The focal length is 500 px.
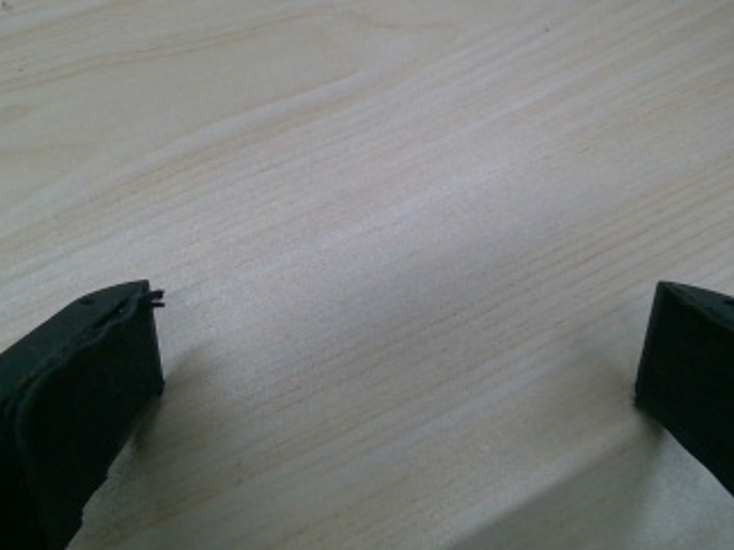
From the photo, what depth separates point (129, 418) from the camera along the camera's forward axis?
7.7cm

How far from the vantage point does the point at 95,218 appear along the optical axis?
11.6 centimetres

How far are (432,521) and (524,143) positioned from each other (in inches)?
3.59

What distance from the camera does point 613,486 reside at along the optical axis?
92 mm

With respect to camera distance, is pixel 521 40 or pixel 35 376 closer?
pixel 35 376

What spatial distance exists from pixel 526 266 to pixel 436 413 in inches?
1.53

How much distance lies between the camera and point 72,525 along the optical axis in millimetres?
64

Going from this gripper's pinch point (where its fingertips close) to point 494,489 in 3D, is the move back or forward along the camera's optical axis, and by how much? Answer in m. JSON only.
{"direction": "back", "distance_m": 0.022}

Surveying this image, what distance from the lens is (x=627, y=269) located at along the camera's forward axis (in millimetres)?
112

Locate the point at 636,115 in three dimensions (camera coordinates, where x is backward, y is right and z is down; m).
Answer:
(-0.132, 0.071, -0.042)

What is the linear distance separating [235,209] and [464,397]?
6.7 centimetres

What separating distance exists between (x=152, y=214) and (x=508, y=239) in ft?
0.274

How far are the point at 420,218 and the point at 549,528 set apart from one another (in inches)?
2.66

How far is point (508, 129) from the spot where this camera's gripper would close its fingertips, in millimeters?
56

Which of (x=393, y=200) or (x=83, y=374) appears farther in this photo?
(x=393, y=200)

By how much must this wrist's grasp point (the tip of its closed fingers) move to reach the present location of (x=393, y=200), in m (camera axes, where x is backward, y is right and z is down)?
(-0.005, 0.000, -0.025)

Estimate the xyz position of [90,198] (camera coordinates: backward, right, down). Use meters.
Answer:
(-0.118, -0.067, -0.019)

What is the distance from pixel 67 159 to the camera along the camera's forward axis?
12.4 centimetres

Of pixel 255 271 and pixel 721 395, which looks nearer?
pixel 721 395

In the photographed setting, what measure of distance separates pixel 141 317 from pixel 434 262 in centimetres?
6.2

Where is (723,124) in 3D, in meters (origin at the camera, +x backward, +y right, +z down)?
(-0.131, 0.093, -0.039)

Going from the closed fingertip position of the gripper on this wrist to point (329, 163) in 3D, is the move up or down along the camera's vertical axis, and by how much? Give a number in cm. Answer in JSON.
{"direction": "up", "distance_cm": 3.5}

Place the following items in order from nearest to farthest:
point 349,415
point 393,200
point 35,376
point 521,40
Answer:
point 35,376 → point 349,415 → point 393,200 → point 521,40

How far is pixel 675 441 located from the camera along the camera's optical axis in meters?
0.095

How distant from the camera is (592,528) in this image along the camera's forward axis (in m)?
0.089

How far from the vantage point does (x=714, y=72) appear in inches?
5.49

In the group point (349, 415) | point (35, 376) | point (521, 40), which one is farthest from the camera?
point (521, 40)
